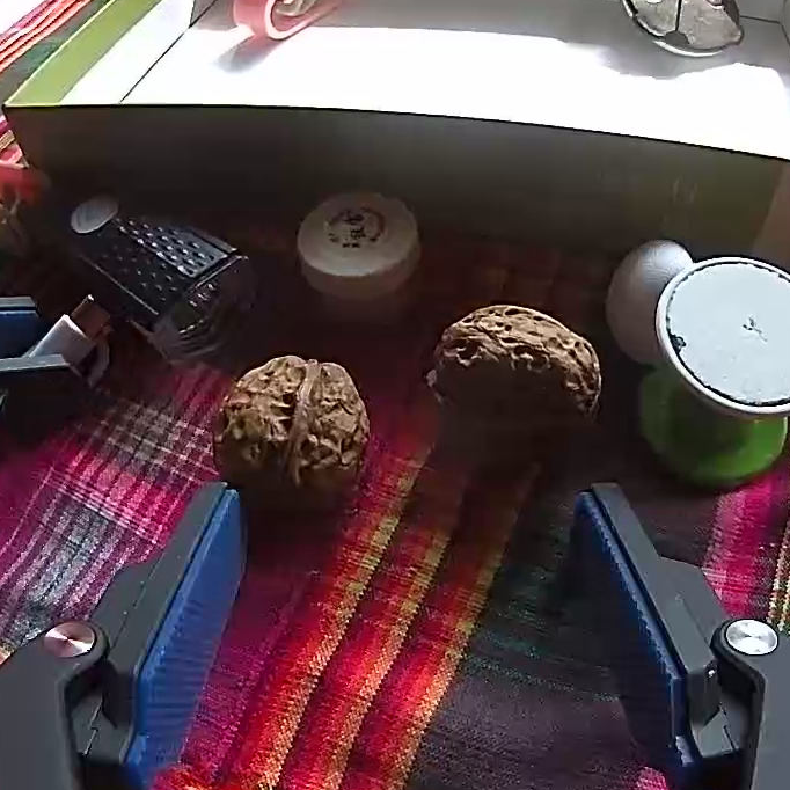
Which side of the photo is the white ball not on, left or right?

left

To get the white ball sliding away from the white round cap @ (358, 240), which side of it do I hit, right or left, camera view?

left

